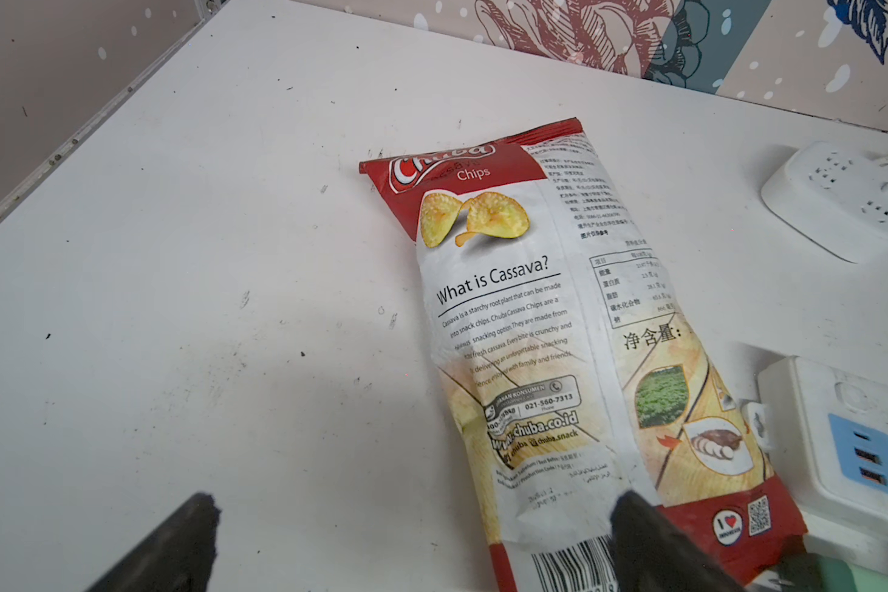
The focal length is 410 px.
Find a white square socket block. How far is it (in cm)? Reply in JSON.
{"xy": [844, 199], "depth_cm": 33.3}
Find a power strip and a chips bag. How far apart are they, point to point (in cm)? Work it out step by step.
Power strip: at (884, 460), depth ≈ 21.8 cm
Chips bag: at (593, 406), depth ≈ 21.9 cm
Offset across the image ≈ 15.7 cm
Depth offset = 21.9 - 21.8 = 0.1 cm
Distance = sqrt(offset across the image^2 + depth offset^2) = sqrt(15.7^2 + 0.1^2) = 15.7 cm
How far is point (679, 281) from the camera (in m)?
0.312
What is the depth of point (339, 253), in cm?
29.9
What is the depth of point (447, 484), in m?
0.221
